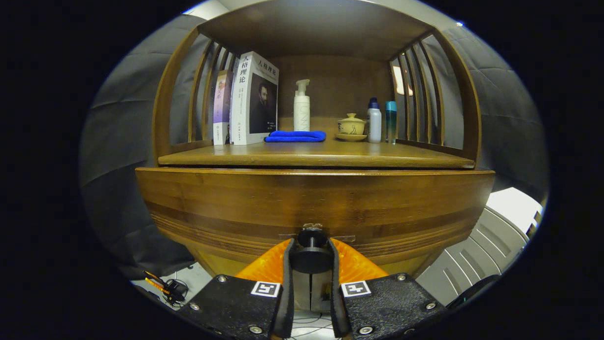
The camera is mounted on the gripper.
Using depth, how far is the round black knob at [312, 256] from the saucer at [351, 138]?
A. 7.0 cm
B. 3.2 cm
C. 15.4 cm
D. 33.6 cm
D.
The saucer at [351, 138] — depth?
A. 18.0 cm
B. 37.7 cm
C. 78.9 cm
B.
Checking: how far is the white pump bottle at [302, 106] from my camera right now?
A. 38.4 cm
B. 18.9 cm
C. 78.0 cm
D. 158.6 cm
A.
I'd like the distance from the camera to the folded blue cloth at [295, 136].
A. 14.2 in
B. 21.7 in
A.
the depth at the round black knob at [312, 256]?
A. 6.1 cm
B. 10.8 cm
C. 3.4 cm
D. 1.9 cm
B.
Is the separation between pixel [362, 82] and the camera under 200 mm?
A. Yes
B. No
B.
